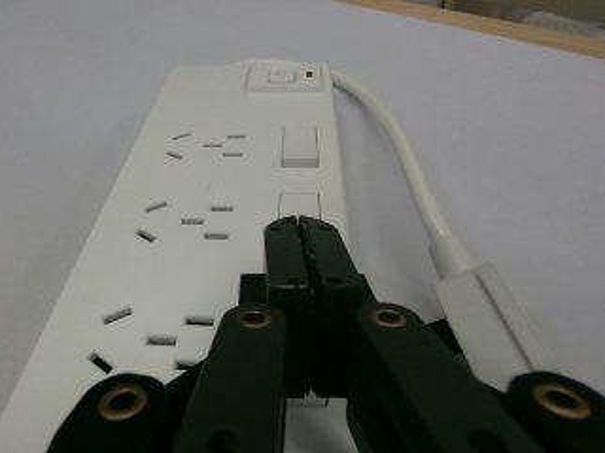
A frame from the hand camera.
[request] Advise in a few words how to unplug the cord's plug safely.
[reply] Grip the plug body, not the cable
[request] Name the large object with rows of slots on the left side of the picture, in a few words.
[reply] a power strip
[request] For this image, determine the depth of the spot at (169,68).
[reply] approximately 26.9 cm
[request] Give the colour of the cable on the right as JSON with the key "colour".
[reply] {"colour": "white"}
